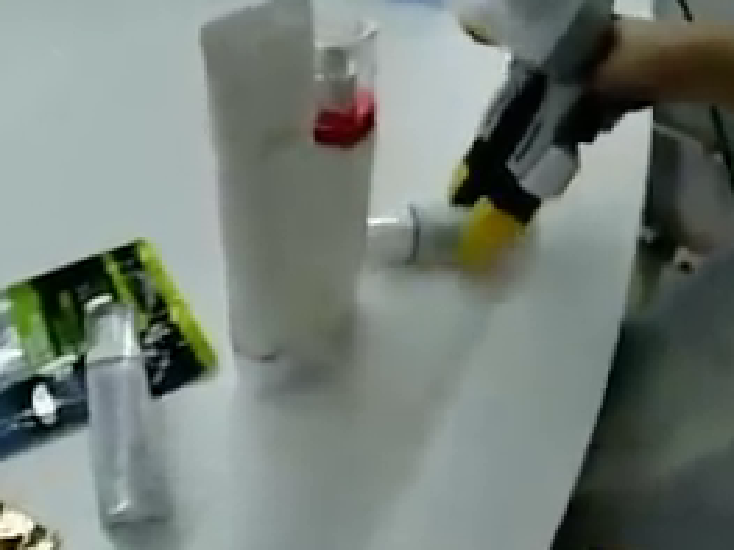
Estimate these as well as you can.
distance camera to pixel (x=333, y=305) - 29.6 cm
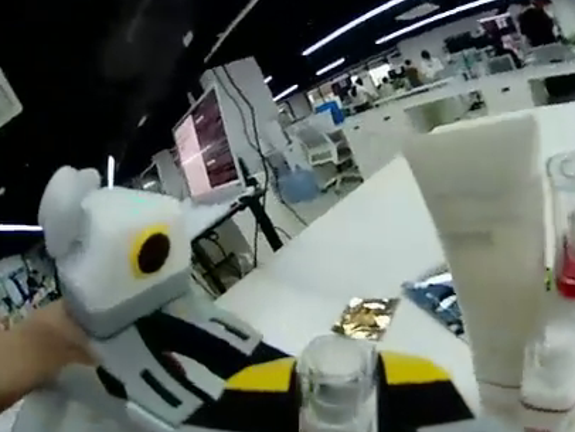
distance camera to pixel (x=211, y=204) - 70.2 cm
